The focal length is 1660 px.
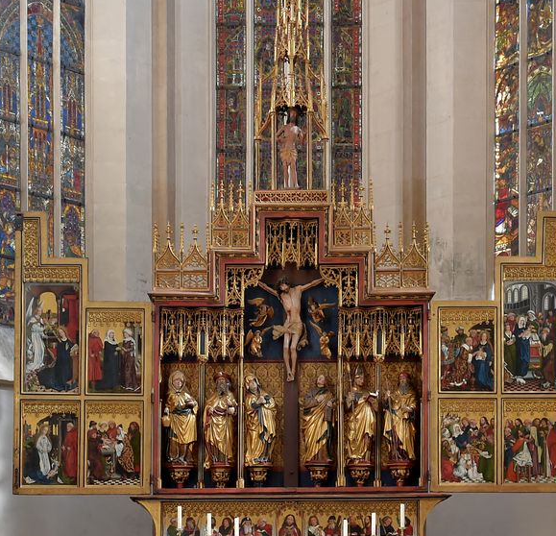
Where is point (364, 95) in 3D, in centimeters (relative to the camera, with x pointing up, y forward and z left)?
(279, 2702, -140)

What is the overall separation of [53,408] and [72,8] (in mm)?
8931

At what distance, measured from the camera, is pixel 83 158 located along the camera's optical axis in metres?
26.4

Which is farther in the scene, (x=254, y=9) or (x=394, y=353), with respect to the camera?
(x=254, y=9)

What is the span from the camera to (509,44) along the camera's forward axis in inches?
1023

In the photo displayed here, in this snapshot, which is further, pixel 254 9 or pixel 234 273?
pixel 254 9

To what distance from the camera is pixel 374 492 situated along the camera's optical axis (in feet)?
64.7

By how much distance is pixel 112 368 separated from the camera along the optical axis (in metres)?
19.9

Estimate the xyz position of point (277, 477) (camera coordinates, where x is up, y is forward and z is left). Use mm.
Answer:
(-2575, 20339, 12)

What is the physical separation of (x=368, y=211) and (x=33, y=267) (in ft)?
13.5

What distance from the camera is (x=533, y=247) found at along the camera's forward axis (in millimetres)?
23903

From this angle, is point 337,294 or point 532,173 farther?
point 532,173

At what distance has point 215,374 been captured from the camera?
66.8 ft

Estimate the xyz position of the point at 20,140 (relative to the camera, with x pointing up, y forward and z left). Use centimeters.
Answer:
(195, 2560, 394)

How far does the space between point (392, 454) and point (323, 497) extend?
3.24 feet

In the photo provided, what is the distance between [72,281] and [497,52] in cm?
924

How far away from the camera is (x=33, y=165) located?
84.4 ft

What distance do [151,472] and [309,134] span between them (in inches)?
184

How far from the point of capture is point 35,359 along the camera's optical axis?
781 inches

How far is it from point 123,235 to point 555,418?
8625 mm

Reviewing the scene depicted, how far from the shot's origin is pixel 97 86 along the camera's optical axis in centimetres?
2615
